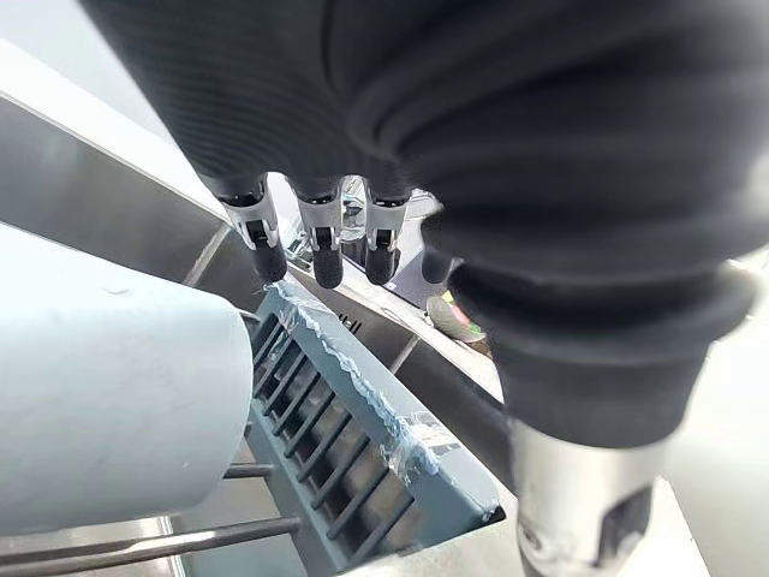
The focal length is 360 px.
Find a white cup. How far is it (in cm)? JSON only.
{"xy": [107, 385], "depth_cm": 9.0}
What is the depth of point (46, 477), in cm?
8.0
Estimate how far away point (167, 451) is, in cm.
10.2
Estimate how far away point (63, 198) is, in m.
0.253
